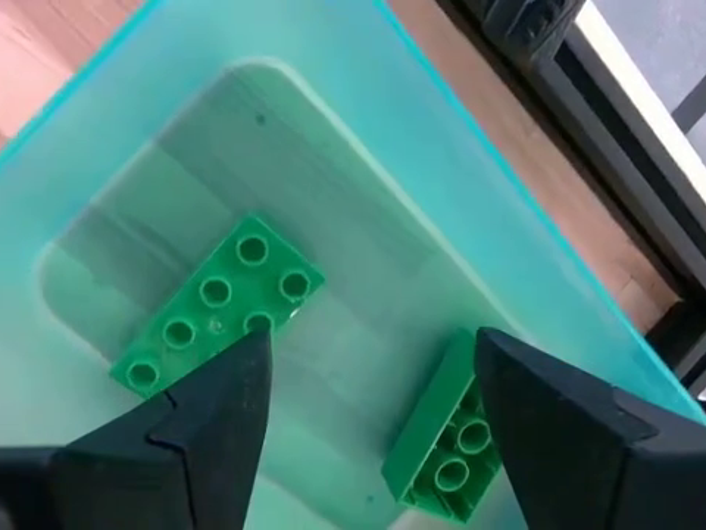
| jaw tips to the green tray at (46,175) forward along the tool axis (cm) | 5 |
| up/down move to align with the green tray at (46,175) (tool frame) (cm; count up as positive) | 3 |
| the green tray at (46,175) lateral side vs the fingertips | left |
